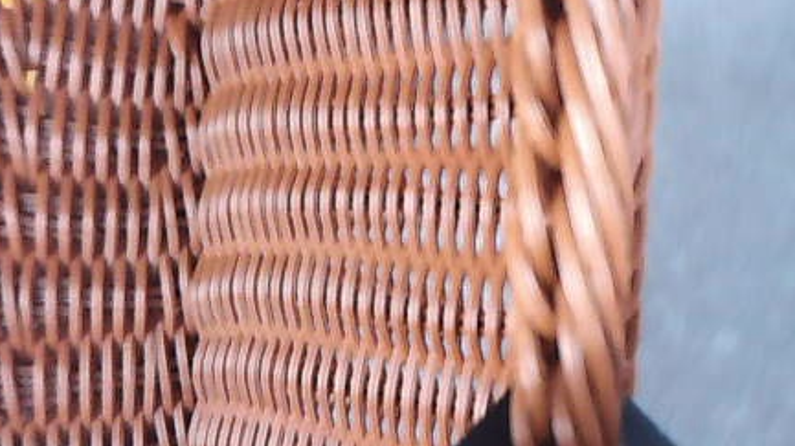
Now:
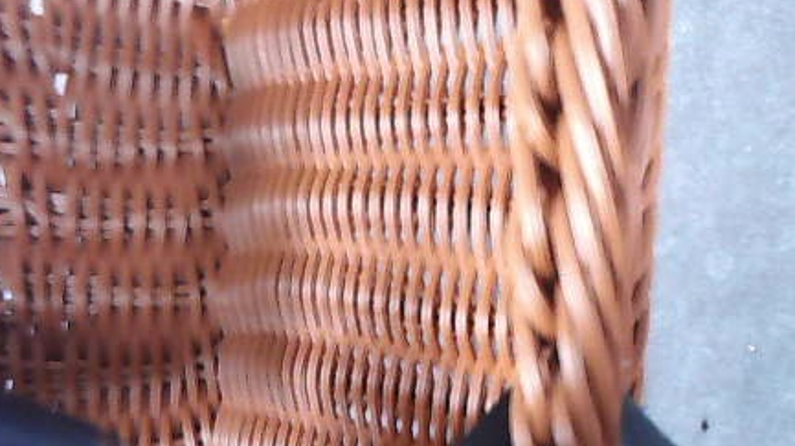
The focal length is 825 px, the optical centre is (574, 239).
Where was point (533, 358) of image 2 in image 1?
moved
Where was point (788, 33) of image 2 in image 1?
[694, 150]
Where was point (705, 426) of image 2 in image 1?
hidden
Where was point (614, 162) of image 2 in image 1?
moved
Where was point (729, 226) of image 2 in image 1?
hidden
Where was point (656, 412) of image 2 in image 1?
hidden
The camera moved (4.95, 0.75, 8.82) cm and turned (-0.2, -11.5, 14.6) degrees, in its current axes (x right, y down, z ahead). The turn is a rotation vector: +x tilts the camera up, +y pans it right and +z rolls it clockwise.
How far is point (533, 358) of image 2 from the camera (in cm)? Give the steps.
Match in image 1: it moved, so can't triangulate
Depth ≈ 9.7 cm
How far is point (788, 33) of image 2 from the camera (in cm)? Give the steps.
Match in image 1: (694, 150)
Lens distortion: small
With the camera's turn undone = (694, 150) rotated by (0.2, 11.5, -14.6) degrees = (840, 92)
Shift in y = 92 − 33 = 59 px
Pixels from centre = 92 − 239 = -147 px
Depth = (focal length × move down − pixels from centre × move ahead) / shift = (825 × 0.75 − (-147) × 8.82) / 59 = (618.75 − (-1296.54)) / 59 = 1915.29 / 59 = 32.5 cm
